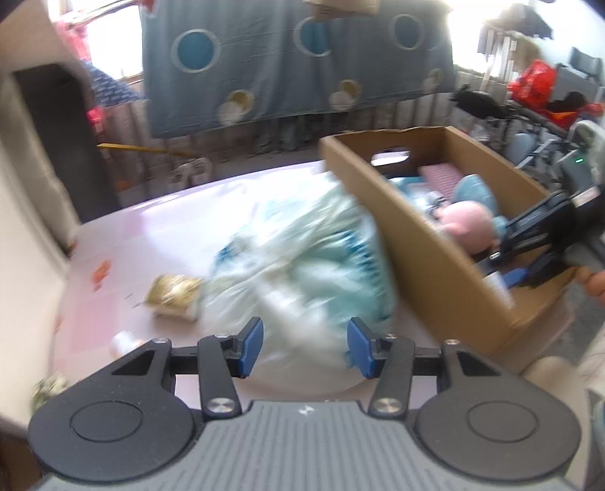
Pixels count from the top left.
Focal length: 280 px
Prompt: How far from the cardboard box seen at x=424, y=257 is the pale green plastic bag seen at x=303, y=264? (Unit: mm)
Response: My estimate is 130 millimetres.

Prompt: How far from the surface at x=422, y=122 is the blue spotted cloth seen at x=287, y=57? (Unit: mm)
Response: My estimate is 975 millimetres.

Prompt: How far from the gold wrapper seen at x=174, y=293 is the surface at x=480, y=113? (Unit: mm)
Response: My estimate is 1525 millimetres.

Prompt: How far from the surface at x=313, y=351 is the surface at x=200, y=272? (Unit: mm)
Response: My estimate is 230 millimetres.

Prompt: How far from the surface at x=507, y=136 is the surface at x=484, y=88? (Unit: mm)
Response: My estimate is 374 millimetres.

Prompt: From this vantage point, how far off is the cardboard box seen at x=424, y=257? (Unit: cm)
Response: That's 28.2 centimetres.

